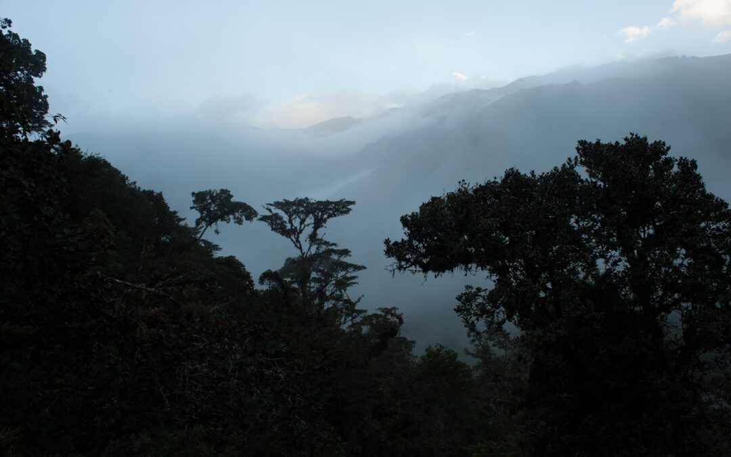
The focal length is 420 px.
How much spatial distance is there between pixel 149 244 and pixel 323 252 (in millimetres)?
13362

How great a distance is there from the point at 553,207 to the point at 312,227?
22092mm

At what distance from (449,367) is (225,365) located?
19676mm

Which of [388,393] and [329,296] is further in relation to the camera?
[329,296]

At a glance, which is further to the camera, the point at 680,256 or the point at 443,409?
the point at 443,409

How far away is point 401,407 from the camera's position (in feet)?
59.2

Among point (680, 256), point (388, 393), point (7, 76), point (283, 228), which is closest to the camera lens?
point (7, 76)

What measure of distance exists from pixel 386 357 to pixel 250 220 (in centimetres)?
1602

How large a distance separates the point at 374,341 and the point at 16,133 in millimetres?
24878

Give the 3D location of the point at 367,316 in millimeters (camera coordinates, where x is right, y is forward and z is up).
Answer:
(125, 30844, -6499)

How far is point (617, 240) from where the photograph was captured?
364 inches

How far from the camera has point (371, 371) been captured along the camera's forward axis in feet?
56.9

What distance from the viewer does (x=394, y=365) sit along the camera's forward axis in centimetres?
2381

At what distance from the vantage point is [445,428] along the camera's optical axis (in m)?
17.9

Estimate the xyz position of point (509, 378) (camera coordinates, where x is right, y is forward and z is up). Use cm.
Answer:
(694, 2016, -722)

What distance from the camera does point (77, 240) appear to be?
11.6 ft

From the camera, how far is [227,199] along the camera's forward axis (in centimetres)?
3328

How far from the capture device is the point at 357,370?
16141 mm

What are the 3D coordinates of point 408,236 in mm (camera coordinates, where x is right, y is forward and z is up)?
(1255, 12195, -237)

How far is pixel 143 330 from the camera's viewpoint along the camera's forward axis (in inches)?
193

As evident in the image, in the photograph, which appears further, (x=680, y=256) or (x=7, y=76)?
(x=680, y=256)

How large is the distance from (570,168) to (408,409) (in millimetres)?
12364

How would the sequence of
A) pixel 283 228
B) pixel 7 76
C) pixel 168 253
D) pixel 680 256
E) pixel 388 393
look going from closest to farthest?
pixel 7 76 < pixel 680 256 < pixel 388 393 < pixel 168 253 < pixel 283 228
